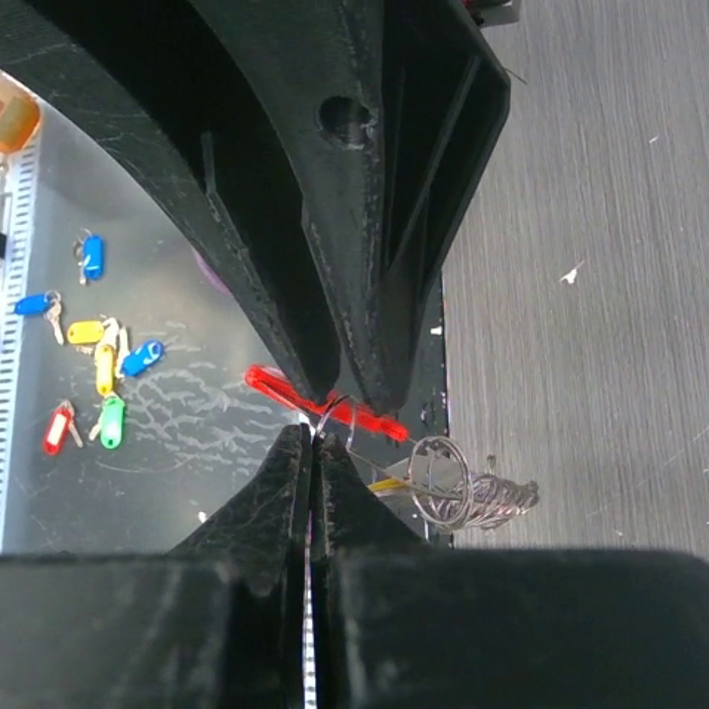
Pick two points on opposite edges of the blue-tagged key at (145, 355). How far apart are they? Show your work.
Physical span: about 5.1 cm
Edges: (120, 374), (161, 344)
Span in pixels = sqrt((161 - 120)^2 + (374 - 344)^2) = 51 px
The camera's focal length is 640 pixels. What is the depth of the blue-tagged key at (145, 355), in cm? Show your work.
Depth = focal length * physical span / span in pixels = 640 * 5.1 / 51 = 64.0 cm
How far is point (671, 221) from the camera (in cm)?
46.9
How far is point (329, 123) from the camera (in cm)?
9.6
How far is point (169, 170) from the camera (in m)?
0.11
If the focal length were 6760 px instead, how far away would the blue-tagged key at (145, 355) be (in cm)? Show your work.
Depth = focal length * physical span / span in pixels = 6760 * 5.1 / 51 = 676.0 cm
